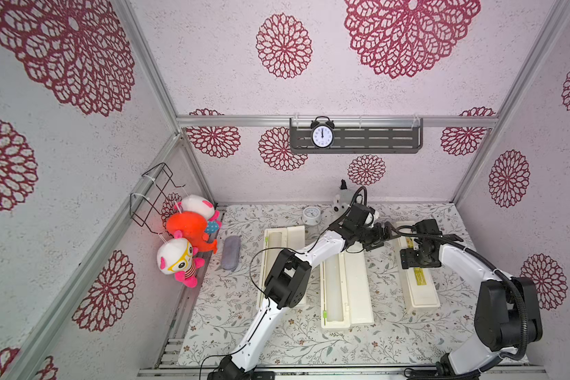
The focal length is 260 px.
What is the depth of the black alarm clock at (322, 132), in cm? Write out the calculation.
Opposite edges: (322, 115), (322, 148)
True span ~ 12.1 cm
Span in pixels = 148 - 115 = 33 px
Distance = focal length * true span / span in pixels = 260 * 12.1 / 33 = 95.3 cm
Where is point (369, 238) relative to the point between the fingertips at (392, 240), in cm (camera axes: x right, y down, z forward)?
-10.0, -1.2, -7.1
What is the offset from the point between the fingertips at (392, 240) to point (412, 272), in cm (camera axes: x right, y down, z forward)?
4.8, 10.5, -6.8
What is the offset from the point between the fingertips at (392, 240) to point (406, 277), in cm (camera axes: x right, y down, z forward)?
3.0, 12.2, -6.6
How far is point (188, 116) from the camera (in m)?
0.943
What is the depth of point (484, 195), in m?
1.072
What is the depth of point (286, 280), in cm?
65.1
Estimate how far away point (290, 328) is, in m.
0.868
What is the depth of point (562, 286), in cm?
73.0
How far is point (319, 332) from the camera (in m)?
0.855
